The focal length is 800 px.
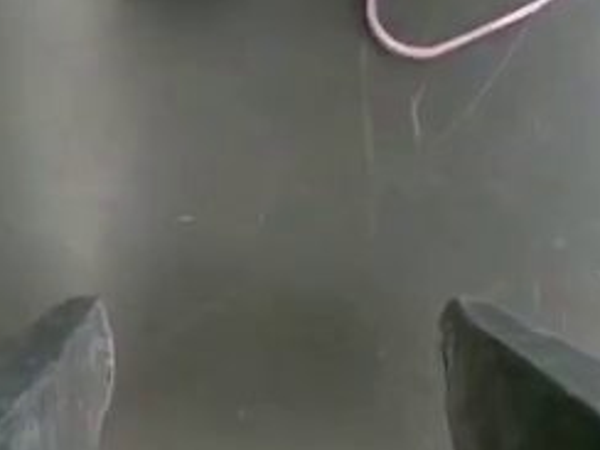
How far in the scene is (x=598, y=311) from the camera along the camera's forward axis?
0.703 feet

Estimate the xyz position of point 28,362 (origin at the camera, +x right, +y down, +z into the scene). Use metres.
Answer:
(-0.028, 0.014, 0.080)

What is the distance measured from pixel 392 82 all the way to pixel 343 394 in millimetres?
81

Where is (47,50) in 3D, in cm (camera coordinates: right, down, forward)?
(-6.4, -4.4, 19.6)

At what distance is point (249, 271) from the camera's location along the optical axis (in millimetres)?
199

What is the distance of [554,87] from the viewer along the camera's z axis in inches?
8.70

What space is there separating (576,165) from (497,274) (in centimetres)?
3.7

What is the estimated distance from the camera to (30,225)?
0.190 m

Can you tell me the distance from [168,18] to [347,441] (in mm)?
115

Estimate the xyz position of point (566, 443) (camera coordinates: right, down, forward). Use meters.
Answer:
(0.025, 0.021, 0.079)

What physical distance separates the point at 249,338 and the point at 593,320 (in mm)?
89

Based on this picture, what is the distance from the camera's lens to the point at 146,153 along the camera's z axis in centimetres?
19.7

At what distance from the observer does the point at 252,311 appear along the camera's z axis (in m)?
0.197

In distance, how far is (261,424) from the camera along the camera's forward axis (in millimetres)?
194

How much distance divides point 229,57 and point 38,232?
6.6 centimetres

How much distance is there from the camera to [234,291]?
197mm

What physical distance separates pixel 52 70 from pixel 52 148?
2.0 cm

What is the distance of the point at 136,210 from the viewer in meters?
0.195
